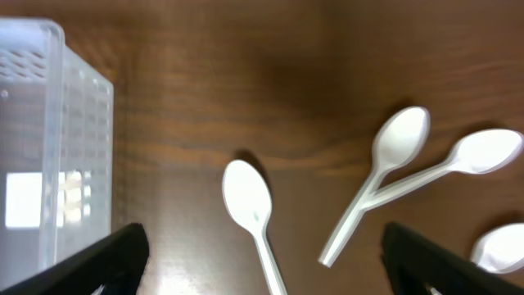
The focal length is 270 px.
Work out how far the gripper fingertips are from the white spoon near (488,148). 27.7 cm
